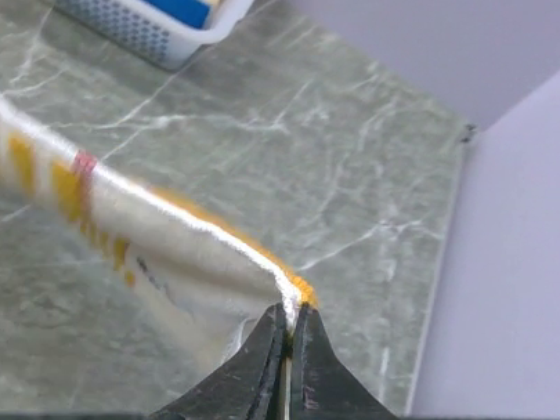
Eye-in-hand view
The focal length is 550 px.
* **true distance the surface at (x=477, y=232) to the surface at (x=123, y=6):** 48 centimetres
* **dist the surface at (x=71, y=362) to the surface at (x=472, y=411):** 38 centimetres
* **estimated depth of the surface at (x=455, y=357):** 59 centimetres
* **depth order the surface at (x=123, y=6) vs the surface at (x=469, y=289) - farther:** the surface at (x=469, y=289)
